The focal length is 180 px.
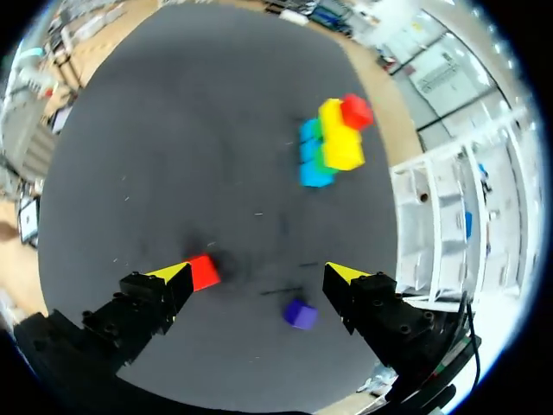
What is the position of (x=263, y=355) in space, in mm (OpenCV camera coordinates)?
(-1, 217, 189)

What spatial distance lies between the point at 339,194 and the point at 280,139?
12.8 centimetres

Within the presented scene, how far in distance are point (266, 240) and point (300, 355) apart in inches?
7.89

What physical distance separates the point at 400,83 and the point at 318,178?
3.942 metres

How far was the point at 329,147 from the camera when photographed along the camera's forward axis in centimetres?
20.2

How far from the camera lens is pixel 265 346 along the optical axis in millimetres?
193

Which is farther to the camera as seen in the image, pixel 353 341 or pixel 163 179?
pixel 353 341

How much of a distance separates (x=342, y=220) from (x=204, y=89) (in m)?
0.303

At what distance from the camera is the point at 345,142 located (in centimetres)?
18.4

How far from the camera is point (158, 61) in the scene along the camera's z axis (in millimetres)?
217

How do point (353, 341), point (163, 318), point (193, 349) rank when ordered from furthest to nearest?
point (353, 341)
point (193, 349)
point (163, 318)

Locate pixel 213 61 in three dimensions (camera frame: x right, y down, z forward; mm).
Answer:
(-94, -258, 254)

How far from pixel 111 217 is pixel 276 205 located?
0.708ft

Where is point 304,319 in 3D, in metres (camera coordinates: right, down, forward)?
(0.049, 0.146, 0.188)

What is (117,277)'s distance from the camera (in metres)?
0.151

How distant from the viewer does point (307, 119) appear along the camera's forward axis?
0.290 m

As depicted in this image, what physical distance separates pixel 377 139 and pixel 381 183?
117mm

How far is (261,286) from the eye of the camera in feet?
0.689

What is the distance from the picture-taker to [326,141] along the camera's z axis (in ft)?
0.686

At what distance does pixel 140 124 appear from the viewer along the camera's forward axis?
19.3 centimetres

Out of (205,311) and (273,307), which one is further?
(273,307)

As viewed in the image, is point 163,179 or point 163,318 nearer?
point 163,318

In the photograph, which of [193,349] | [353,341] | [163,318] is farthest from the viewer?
[353,341]
